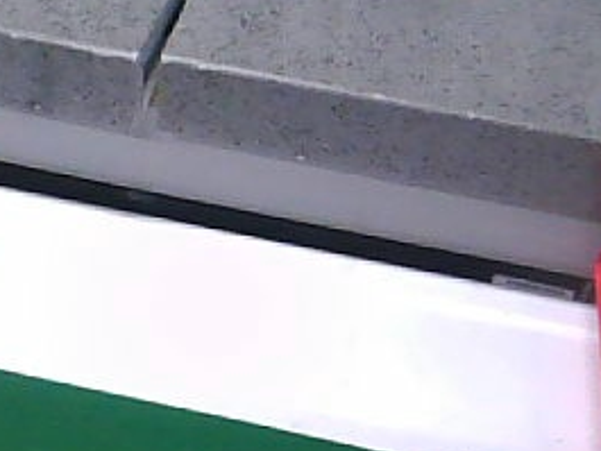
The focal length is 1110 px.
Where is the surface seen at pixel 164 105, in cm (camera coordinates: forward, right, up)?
(50.0, -6.1, 5.4)

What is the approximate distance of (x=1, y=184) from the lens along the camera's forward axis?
0.558 m

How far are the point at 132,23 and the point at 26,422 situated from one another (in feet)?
0.709

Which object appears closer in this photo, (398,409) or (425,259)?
(398,409)

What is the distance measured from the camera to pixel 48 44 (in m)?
0.487

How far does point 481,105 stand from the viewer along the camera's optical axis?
49.1cm

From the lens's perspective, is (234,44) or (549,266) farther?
(549,266)

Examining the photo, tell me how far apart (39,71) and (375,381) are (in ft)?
0.666

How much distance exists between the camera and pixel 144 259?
0.529 metres

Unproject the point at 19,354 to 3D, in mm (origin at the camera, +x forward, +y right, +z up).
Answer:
(470, -121, -55)

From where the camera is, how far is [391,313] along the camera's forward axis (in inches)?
20.64

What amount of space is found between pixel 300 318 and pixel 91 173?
0.130m

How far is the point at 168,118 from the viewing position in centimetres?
50.5

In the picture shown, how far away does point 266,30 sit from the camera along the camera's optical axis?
1.693 ft

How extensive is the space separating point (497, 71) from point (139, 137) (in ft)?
0.534

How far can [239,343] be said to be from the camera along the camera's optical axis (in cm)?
49.4

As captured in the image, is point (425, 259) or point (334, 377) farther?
point (425, 259)

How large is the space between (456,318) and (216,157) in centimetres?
13.5

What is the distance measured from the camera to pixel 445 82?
1.646 ft

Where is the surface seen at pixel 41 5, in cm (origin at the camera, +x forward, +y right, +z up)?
(50.7, -11.7, 10.0)

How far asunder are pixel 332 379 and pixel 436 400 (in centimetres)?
4.5
